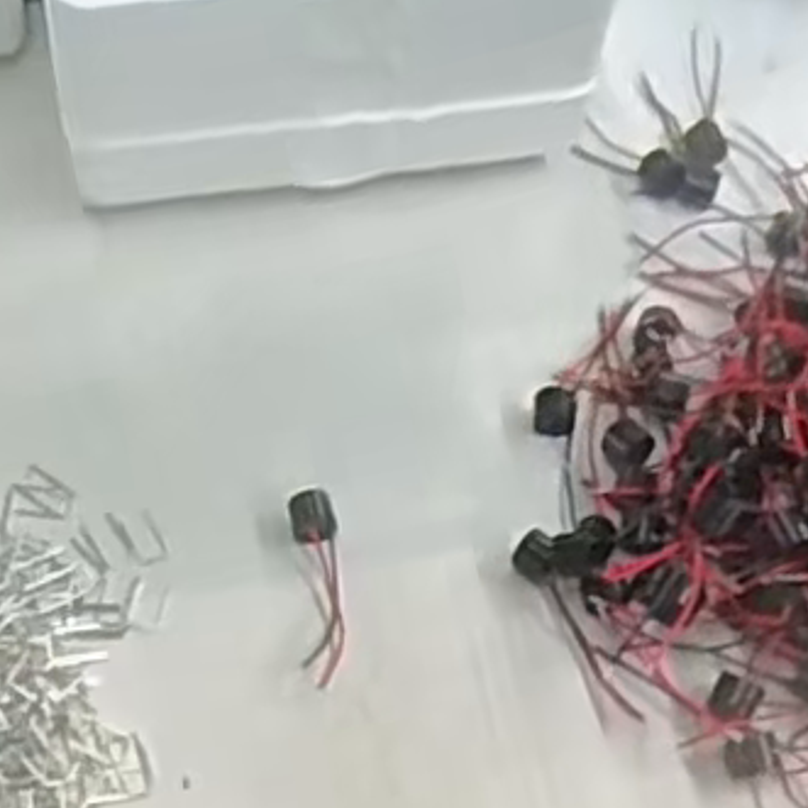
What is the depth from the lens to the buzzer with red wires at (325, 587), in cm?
37.0
